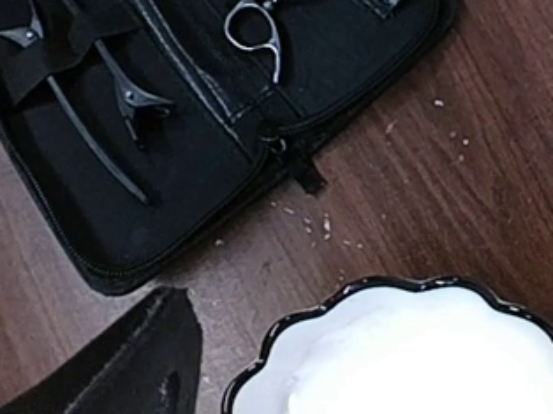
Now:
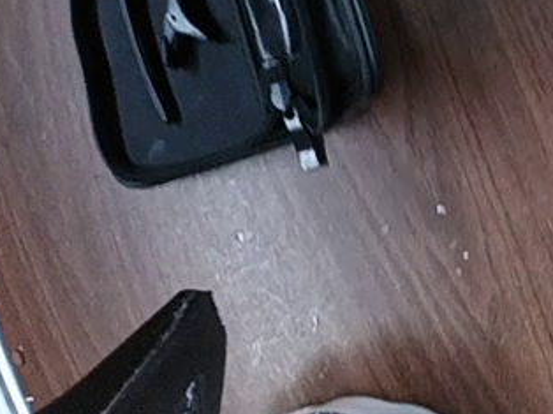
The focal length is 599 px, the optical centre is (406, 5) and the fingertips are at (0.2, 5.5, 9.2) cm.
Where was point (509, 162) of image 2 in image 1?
[492, 56]
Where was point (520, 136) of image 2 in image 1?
[498, 34]
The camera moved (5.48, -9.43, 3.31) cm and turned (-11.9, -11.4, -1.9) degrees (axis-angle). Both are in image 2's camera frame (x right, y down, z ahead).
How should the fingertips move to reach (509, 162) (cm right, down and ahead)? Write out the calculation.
Match in image 1: (492, 56)
Lens distortion: small
Corrected for the turn = (492, 56) rotated by (11.9, 11.4, 1.9) degrees = (620, -65)
Shift in y = -65 - 162 = -227 px
Pixels from centre = -65 - 5 = -70 px
Depth = (focal length × move down - pixels from centre × move ahead) / shift = (599 × (-9.43) - (-70) × 3.31) / (-227) = (-5648.57 - (-231.7)) / (-227) = -5416.87 / (-227) = 23.9 cm
Right of the camera ≈ 4.3 cm
Down from the camera ≈ 6.5 cm
From the fingertips = (right, down, depth) - fingertips = (4.3, 6.5, 23.9) - (0.2, 5.5, 9.2) = (4.1, 1.0, 14.7) cm
Would the fingertips close on that exact spot? no
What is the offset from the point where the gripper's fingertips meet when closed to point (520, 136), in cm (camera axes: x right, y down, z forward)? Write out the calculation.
Match in image 1: (498, 34)
Lens distortion: small
Corrected for the turn = (498, 34) rotated by (11.9, 11.4, 1.9) degrees = (629, -88)
Shift in y = -88 - 136 = -224 px
Pixels from centre = -88 - 5 = -93 px
Depth = (focal length × move down - pixels from centre × move ahead) / shift = (599 × (-9.43) - (-93) × 3.31) / (-224) = (-5648.57 - (-307.83)) / (-224) = -5340.74 / (-224) = 23.8 cm
Right of the camera ≈ 4.6 cm
Down from the camera ≈ 5.4 cm
From the fingertips = (right, down, depth) - fingertips = (4.6, 5.4, 23.8) - (0.2, 5.5, 9.2) = (4.4, -0.1, 14.6) cm
Would the fingertips close on that exact spot? no
